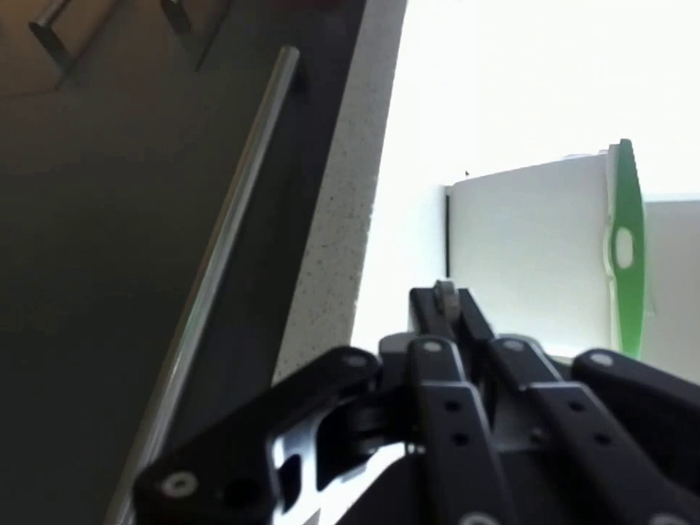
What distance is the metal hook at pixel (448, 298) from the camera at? 15.7 centimetres
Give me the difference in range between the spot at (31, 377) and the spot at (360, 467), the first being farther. 17.9 centimetres
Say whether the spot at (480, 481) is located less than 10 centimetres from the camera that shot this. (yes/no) Yes
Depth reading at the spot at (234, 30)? 49.5 centimetres
